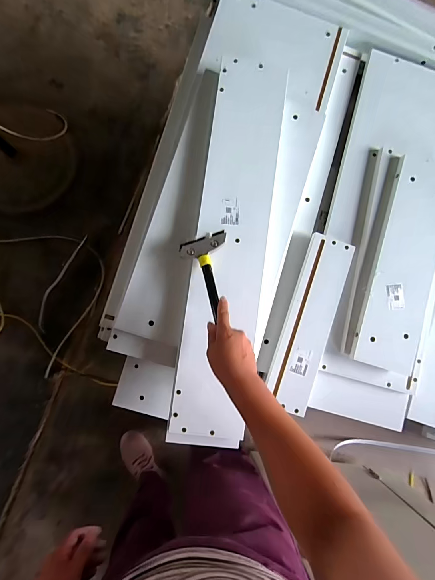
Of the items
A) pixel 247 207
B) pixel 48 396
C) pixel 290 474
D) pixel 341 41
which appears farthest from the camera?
pixel 48 396

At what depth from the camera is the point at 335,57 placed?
739mm

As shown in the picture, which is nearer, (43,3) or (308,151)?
(308,151)

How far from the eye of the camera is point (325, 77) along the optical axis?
73.4 centimetres

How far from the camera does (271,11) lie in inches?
28.60

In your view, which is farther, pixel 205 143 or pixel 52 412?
pixel 52 412

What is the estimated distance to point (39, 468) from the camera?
1.116 meters

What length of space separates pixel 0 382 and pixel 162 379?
743 millimetres

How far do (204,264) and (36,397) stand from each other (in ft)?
3.022

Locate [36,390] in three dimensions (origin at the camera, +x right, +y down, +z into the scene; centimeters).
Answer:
(-65.7, 36.4, 110.6)

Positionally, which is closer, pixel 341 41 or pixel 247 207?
pixel 247 207

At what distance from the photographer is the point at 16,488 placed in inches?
43.21

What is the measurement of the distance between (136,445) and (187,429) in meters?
0.611

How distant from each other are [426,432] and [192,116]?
0.989 m

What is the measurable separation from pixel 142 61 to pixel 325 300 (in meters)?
1.240

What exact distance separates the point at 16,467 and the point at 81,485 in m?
0.238

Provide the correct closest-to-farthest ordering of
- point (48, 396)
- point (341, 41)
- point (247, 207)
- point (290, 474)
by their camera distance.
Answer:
point (290, 474), point (247, 207), point (341, 41), point (48, 396)

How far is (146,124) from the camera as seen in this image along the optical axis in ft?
4.115

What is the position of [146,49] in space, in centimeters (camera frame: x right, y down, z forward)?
(-29.0, -98.1, 124.5)

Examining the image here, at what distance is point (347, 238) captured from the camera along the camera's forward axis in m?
0.705

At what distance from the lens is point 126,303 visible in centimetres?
62.6

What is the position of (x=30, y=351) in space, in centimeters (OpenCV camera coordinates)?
(-67.9, 22.2, 110.9)

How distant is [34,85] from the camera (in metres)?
1.174
